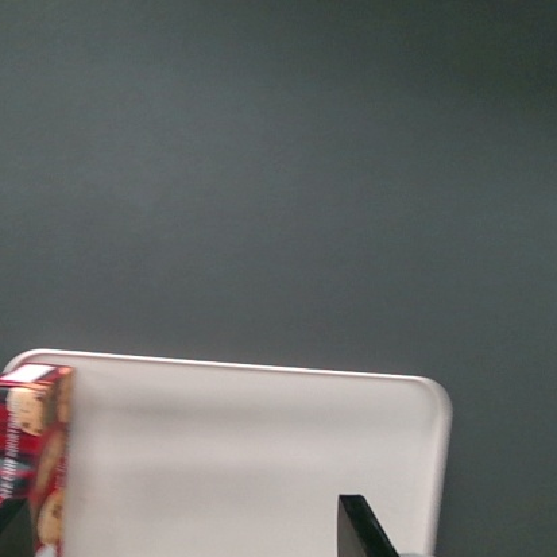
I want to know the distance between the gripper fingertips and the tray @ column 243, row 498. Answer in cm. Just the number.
28.2

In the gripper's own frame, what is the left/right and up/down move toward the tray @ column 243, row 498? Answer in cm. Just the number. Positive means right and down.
3.3, 12.9

